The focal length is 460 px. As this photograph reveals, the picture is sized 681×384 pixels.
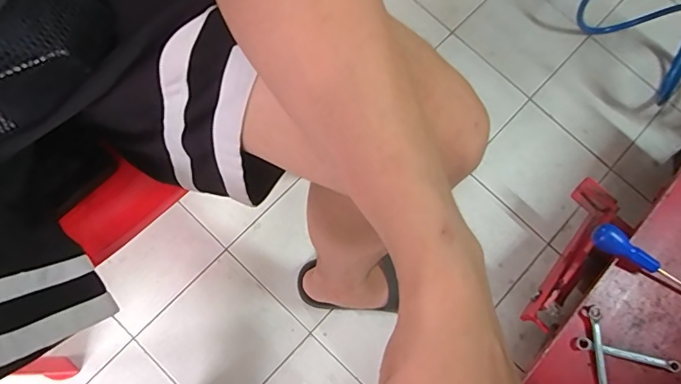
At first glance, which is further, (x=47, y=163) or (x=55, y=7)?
(x=47, y=163)

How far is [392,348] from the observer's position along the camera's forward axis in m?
0.229

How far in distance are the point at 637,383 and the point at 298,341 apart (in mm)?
477

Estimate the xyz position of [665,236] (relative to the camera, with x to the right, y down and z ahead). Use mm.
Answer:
(449, 61, 622)

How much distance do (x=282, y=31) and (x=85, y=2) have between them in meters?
0.148

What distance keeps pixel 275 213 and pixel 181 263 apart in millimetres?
178

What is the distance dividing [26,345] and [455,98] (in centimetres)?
34.9

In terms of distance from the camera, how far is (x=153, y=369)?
0.719 m

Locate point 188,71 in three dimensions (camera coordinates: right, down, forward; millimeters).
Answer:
(-98, -77, 306)

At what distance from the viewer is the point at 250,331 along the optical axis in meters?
0.749

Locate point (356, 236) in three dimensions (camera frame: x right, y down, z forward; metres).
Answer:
(0.015, 0.041, 0.419)

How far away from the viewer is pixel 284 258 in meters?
0.780

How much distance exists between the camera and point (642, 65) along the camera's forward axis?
881mm

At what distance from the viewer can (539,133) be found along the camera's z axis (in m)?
0.851

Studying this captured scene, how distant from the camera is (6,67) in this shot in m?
0.268

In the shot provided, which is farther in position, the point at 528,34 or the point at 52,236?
the point at 528,34

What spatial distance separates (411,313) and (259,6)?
0.568ft

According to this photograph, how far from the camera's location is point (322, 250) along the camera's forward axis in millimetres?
517

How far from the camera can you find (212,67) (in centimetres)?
30.1

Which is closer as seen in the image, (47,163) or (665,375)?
(47,163)

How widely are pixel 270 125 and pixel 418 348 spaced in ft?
0.568

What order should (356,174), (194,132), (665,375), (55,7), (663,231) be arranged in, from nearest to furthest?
(356,174) → (55,7) → (194,132) → (665,375) → (663,231)

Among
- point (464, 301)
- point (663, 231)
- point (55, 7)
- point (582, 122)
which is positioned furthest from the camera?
point (582, 122)
